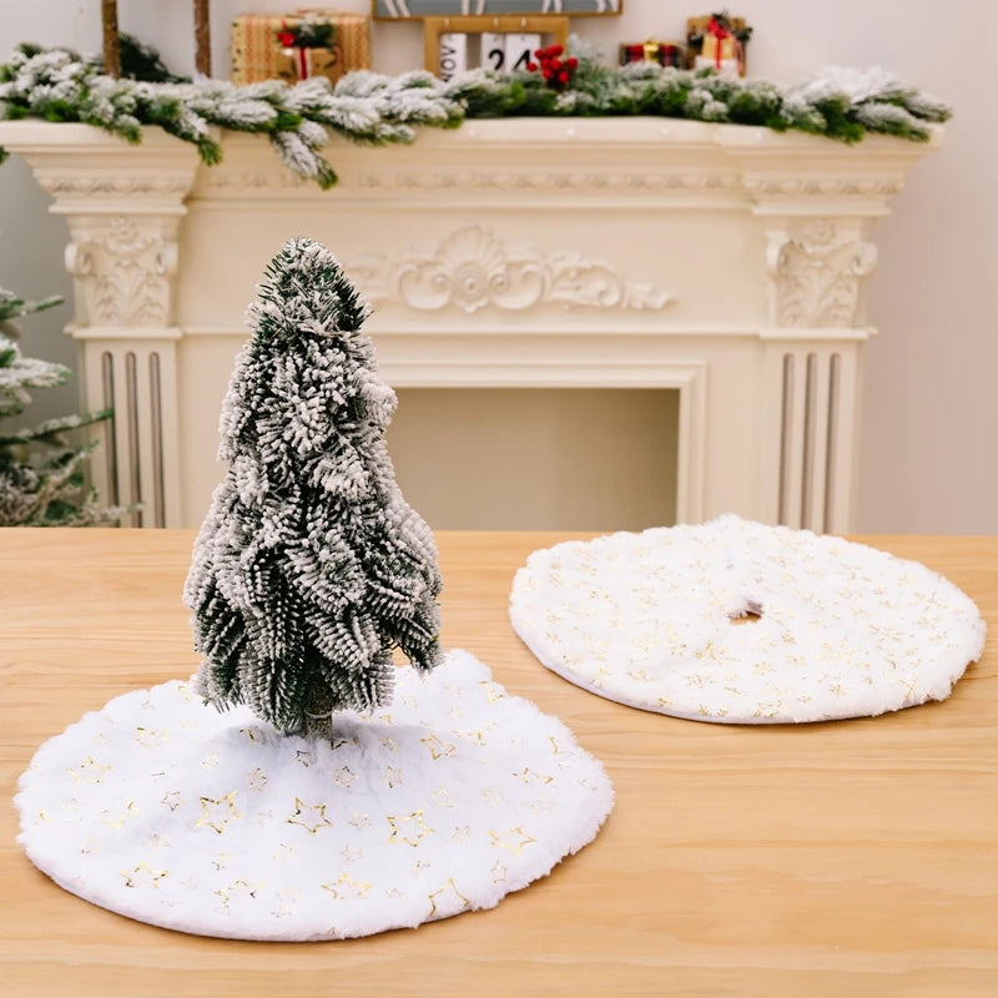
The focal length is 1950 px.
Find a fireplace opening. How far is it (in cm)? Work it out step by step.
Pixel: (538, 455)
Edge pixels: (391, 453), (675, 460)
Apparent span = √((675 - 391)² + (460 - 453)²) = 284 px
Physical span ≈ 45.2 cm
Depth = focal length · physical span / apparent span = 1950 · 45.2 / 284 = 310.4 cm
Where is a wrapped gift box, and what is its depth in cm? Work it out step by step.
Pixel: (295, 60)
Edge pixels: (232, 51), (369, 43)
Apparent span = √((369 - 232)² + (51 - 43)²) = 137 px
Physical span ≈ 20.0 cm
Depth = focal length · physical span / apparent span = 1950 · 20.0 / 137 = 284.7 cm
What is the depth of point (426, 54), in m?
2.899
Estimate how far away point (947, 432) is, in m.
3.120
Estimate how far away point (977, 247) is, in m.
3.047
